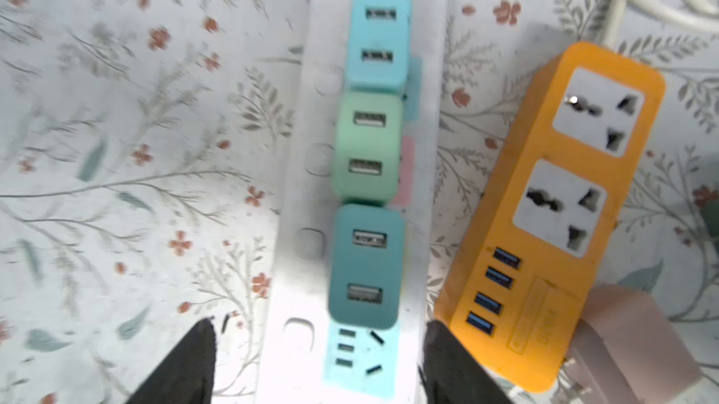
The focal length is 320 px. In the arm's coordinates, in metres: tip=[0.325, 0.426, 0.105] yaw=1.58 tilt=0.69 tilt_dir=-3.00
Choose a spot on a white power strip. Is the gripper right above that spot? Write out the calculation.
White power strip: pixel (289, 312)
Spot straight below the gripper: (330, 321)
Gap right in the image ~ -0.025 m
Gap up in the image ~ -0.008 m (as if seen from straight overhead; perspective puts the point's pixel above the landing spot)
Image right, in the arm's axes = (cos(yaw), sin(yaw)) = (cos(1.58), sin(1.58)) = (-0.009, 1.000)
Image up, in the arm's axes = (-sin(yaw), cos(yaw)) = (-1.000, -0.009)
Move = gap right * image right + gap up * image up = -0.025 * (-0.009, 1.000) + (-0.008) * (-1.000, -0.009) = (0.008, -0.025) m
New position = tip + move = (0.325, 0.426) + (0.008, -0.025) = (0.333, 0.401) m
Length of the move = sqrt(0.008**2 + (-0.025)**2) = 0.026 m
Lined up (within 0.02 m)? 0.026 >= 0.02, so no
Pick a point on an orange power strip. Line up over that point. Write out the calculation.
Orange power strip: pixel (557, 198)
Spot straight below the gripper: (330, 321)
Gap right in the image ~ 0.106 m
Gap up in the image ~ 0.045 m
Image right, in the arm's axes = (cos(yaw), sin(yaw)) = (cos(1.58), sin(1.58)) = (-0.009, 1.000)
Image up, in the arm's axes = (-sin(yaw), cos(yaw)) = (-1.000, -0.009)
Move = gap right * image right + gap up * image up = 0.106 * (-0.009, 1.000) + 0.045 * (-1.000, -0.009) = (-0.046, 0.106) m
New position = tip + move = (0.325, 0.426) + (-0.046, 0.106) = (0.279, 0.532) m
Length of the move = sqrt((-0.046)**2 + 0.106**2) = 0.116 m
Lined up already (within 0.02 m)? 0.116 >= 0.02, so no
